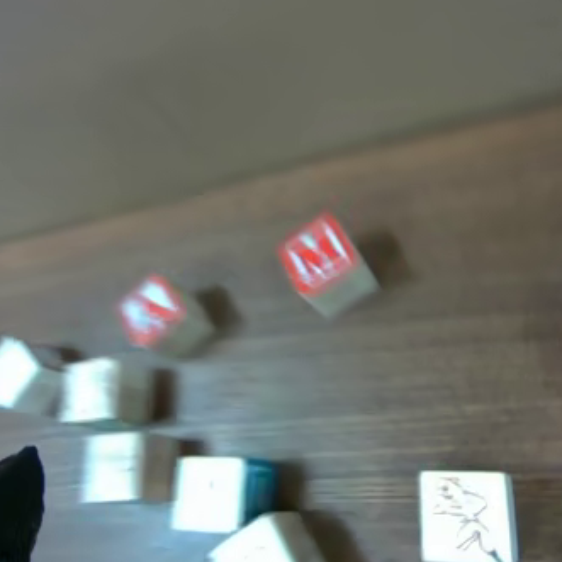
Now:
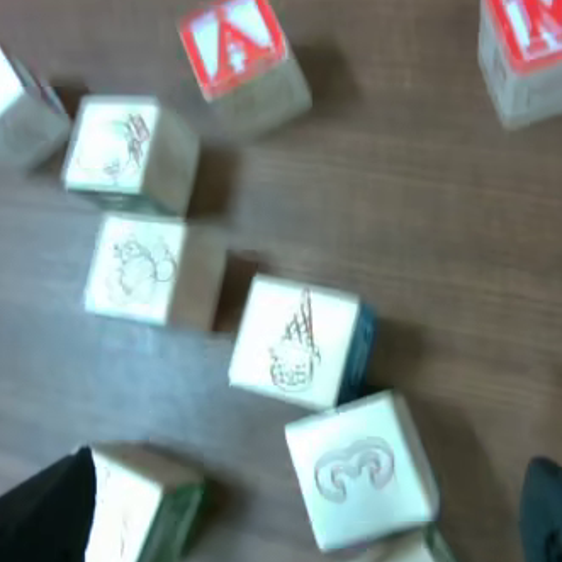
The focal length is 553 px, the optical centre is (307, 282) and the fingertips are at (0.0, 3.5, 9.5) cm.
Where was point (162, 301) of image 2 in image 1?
[131, 485]
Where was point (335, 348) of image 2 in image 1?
[234, 491]
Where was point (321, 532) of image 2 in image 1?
out of view
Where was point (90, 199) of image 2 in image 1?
[83, 427]
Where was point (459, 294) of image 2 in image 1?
[317, 431]
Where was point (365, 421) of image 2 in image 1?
[255, 535]
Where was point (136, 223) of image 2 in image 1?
[110, 438]
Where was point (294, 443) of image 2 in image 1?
[218, 560]
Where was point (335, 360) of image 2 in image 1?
[235, 498]
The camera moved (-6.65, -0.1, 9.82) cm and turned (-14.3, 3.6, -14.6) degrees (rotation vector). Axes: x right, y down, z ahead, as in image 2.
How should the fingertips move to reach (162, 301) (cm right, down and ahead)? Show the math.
Match in image 1: (131, 485)
Lens distortion: small
Corrected for the turn = (131, 485) rotated by (14.3, -3.6, 14.6) degrees = (74, 290)
Disparity in x = 74 − 162 = -88 px
Pixels from centre = 74 − 307 = -233 px
Depth = (focal length × move right − pixels from centre × move ahead) / disparity = (553 × (-6.65) − (-233) × 9.82) / (-88) = (-3677.45 − (-2288.06)) / (-88) = -1389.39 / (-88) = 15.8 cm
Right of the camera = (x − centre x) × depth / focal length = (162 − 307) × 15.8 / 553 = -4.1 cm
Down from the camera = (y − centre y) × depth / focal length = (301 − 282) × 15.8 / 553 = 0.5 cm
From the fingertips = (right, down, depth) − fingertips = (-4.1, 0.5, 15.8) − (0.0, 3.5, 9.5) = (-4.1, -3.0, 6.3) cm
Between the fingers? no
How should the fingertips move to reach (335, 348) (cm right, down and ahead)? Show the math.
Match in image 1: (234, 491)
Lens distortion: small
Corrected for the turn = (234, 491) rotated by (14.3, -3.6, 14.6) degrees = (172, 319)
Disparity in x = 172 − 335 = -163 px
Pixels from centre = 172 − 307 = -135 px
Depth = (focal length × move right − pixels from centre × move ahead) / disparity = (553 × (-6.65) − (-135) × 9.82) / (-163) = (-3677.45 − (-1325.7)) / (-163) = -2351.75 / (-163) = 14.4 cm
Right of the camera = (x − centre x) × depth / focal length = (335 − 307) × 14.4 / 553 = 0.7 cm
Down from the camera = (y − centre y) × depth / focal length = (348 − 282) × 14.4 / 553 = 1.7 cm
From the fingertips = (right, down, depth) − fingertips = (0.7, 1.7, 14.4) − (0.0, 3.5, 9.5) = (0.7, -1.8, 4.9) cm
Between the fingers? no
